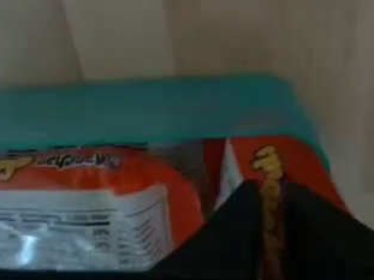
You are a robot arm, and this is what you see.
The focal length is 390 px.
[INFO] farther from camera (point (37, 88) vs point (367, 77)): Point (37, 88)
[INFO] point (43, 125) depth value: 15.3 centimeters
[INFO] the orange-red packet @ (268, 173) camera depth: 10.4 centimeters
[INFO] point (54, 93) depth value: 18.8 centimeters
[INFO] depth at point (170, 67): 18.4 centimeters
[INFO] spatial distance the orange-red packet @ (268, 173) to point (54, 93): 12.2 centimeters
